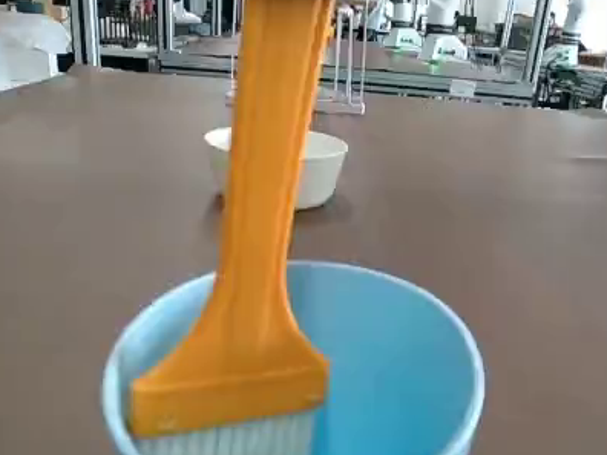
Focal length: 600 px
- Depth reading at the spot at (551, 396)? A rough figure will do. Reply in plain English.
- 25 cm or so.
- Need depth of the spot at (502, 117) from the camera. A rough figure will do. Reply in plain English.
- About 111 cm.
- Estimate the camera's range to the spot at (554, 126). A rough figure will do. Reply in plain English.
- 106 cm from the camera.
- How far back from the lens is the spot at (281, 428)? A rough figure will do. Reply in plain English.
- 11 cm.
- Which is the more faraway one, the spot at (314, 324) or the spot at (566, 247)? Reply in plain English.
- The spot at (566, 247) is the farther one.
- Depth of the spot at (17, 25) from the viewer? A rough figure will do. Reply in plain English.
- Roughly 114 cm.
